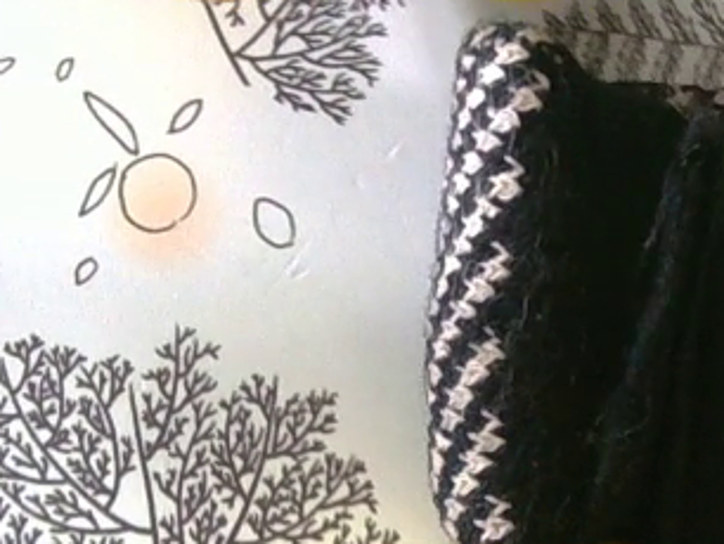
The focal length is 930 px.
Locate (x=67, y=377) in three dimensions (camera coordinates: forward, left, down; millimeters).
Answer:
(110, 32, 12)

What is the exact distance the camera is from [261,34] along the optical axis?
0.113 meters

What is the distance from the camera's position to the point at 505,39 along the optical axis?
0.287ft

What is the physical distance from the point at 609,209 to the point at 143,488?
0.196ft

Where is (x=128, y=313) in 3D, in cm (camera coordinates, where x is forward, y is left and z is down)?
(11.0, 2.6, 0.5)

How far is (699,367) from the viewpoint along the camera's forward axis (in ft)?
0.315

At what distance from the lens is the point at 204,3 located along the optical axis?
0.114 m

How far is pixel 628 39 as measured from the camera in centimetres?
10.9

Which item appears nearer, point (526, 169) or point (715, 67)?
point (526, 169)

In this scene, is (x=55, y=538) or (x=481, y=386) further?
(x=55, y=538)

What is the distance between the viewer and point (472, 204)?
85 mm

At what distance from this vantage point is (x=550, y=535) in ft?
0.275

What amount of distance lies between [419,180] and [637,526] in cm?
4.6

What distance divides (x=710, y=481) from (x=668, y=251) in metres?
0.025

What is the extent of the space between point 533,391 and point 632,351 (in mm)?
14

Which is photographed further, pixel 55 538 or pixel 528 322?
pixel 55 538

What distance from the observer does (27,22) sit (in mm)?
116

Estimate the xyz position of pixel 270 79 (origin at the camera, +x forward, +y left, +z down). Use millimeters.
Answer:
(112, 10, -23)

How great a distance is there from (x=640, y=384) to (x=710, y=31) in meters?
0.047

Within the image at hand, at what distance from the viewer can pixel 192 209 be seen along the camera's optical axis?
0.364ft
